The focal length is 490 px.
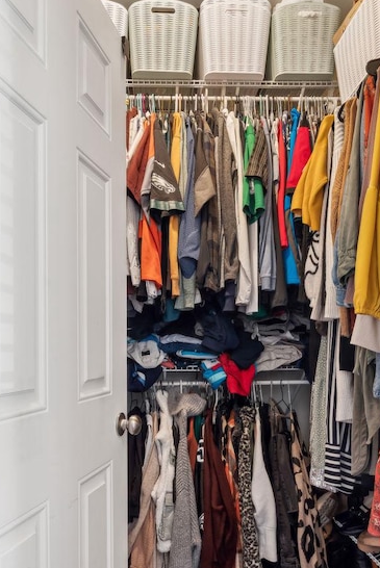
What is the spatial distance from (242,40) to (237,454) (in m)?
1.66

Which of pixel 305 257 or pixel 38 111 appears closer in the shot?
pixel 38 111

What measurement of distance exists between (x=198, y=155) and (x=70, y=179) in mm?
968

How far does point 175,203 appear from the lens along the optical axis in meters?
1.80

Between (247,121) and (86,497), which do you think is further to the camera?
(247,121)

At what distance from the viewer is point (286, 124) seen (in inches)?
80.7

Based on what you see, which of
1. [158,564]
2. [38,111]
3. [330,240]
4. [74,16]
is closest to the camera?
[38,111]

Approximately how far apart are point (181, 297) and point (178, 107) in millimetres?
834

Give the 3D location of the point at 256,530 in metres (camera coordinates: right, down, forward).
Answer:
(0.27, 0.98, 1.83)

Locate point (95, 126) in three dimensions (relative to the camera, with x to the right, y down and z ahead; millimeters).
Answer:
(-230, -373, 1255)

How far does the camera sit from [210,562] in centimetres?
177

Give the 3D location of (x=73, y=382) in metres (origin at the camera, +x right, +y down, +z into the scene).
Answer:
(-0.25, 0.21, 1.03)

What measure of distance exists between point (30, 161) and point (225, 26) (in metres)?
1.48

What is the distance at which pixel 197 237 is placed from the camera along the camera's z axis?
6.05 ft

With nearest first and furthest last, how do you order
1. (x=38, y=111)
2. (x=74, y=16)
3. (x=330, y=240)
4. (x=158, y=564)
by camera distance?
(x=38, y=111) < (x=74, y=16) < (x=330, y=240) < (x=158, y=564)

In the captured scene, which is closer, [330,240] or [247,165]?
[330,240]

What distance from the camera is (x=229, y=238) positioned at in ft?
6.16

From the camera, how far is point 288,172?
1960 mm

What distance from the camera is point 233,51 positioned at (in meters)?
2.13

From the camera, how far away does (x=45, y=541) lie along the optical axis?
0.87 metres

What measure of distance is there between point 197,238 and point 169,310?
307 mm

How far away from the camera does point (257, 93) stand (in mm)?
2312

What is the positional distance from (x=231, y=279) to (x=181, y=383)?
0.55 m
